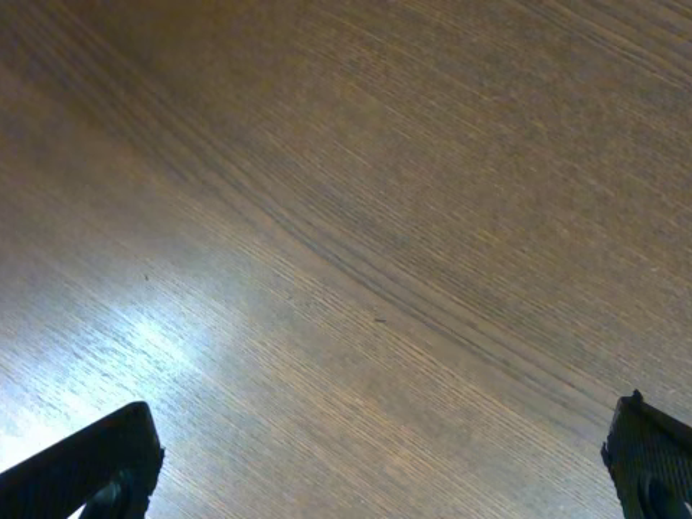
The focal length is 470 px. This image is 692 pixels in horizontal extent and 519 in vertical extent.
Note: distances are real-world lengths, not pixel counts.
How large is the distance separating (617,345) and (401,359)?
11.3 cm

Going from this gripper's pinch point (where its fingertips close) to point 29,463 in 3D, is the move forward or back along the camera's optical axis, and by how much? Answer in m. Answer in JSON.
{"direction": "back", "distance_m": 0.022}

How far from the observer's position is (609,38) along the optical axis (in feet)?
0.70

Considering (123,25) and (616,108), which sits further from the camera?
(123,25)

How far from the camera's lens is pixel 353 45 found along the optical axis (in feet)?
0.83

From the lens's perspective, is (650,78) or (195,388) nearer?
(650,78)

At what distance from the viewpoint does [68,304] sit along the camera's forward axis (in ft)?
1.10

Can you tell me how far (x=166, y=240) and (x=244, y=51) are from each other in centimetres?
12.4

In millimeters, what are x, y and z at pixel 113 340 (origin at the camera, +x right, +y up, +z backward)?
(-154, -54, -325)

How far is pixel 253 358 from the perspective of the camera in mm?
292

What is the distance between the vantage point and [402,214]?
0.832 ft

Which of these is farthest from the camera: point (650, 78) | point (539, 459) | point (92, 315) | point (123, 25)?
point (92, 315)

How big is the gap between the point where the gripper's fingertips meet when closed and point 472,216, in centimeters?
16.8

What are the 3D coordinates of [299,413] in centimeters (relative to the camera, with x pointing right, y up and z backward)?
(-2.8, -9.3, -28.5)

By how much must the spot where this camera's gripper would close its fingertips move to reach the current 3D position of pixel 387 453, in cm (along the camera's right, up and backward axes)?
(1.6, -7.8, -17.5)

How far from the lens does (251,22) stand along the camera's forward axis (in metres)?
0.27

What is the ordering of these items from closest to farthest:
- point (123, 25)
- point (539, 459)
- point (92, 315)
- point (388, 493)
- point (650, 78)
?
point (650, 78)
point (539, 459)
point (388, 493)
point (123, 25)
point (92, 315)

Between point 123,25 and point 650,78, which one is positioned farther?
point 123,25

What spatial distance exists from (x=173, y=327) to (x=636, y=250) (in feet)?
0.89

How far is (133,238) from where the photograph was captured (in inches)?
12.29

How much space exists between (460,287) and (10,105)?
32.2 centimetres

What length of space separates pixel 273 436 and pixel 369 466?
0.06 metres

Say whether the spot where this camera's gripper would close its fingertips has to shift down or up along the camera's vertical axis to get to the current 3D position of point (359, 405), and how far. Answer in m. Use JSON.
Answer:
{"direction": "down", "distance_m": 0.051}

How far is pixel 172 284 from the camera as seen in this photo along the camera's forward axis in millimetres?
306

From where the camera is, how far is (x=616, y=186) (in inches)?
8.56

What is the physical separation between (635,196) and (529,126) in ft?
0.20

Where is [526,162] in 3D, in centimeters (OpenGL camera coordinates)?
(9.2, 4.9, -23.0)
